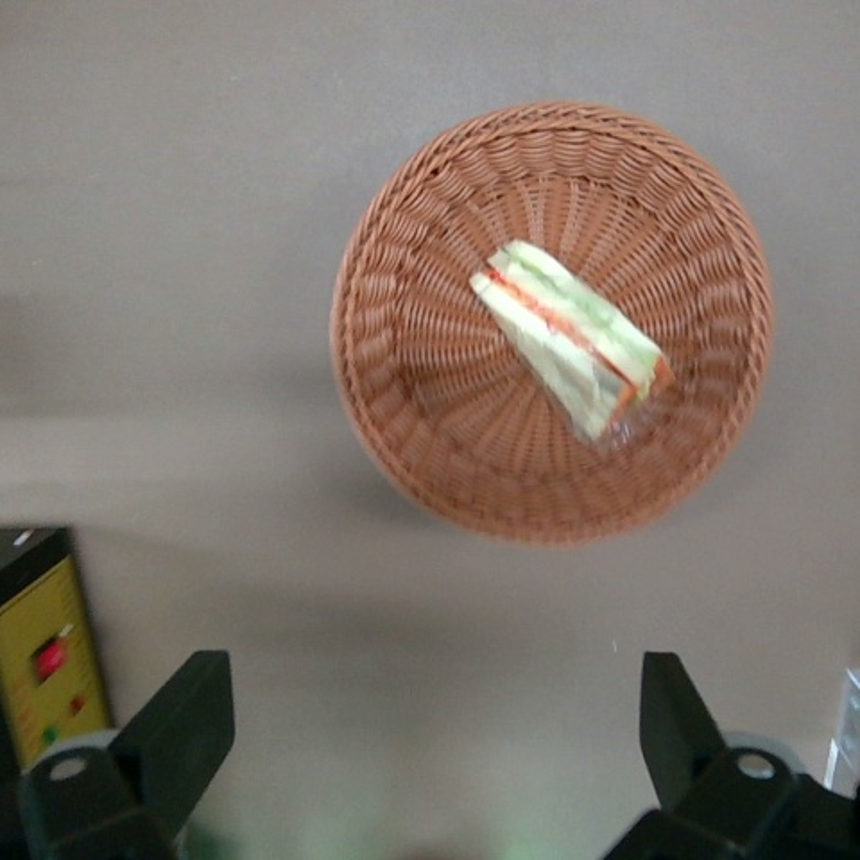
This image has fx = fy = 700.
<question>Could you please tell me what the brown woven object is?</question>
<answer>It is a wicker basket.</answer>
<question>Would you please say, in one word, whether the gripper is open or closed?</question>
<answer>Open</answer>
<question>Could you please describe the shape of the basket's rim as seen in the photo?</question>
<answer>The basket's rim is round.</answer>
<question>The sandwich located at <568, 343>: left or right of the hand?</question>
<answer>From what I can see, right.</answer>
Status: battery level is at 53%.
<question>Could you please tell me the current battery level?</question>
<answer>The battery level is 53%.</answer>
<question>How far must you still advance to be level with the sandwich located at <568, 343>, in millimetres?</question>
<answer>About 277 millimeters along the axis.</answer>
